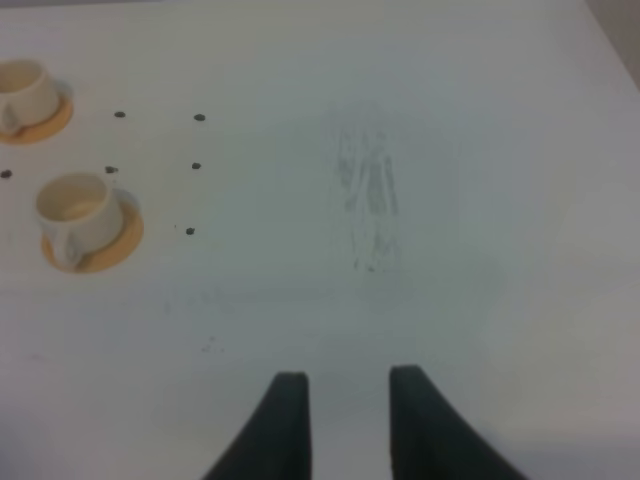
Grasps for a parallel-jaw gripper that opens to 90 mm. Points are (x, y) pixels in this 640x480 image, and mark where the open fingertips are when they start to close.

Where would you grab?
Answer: [[33, 248], [136, 205]]

